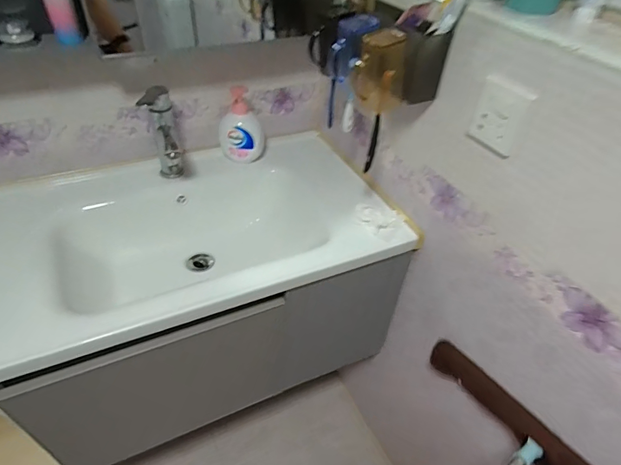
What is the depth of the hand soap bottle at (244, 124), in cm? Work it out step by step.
Edges: (231, 87), (257, 159)
Actual size: about 17.5 cm
Size in pixels = sqrt((257 - 231)^2 + (159 - 87)^2) = 77 px
Focal length: about 400 px
Distance = focal length * actual size / size in pixels = 400 * 17.5 / 77 = 90.9 cm
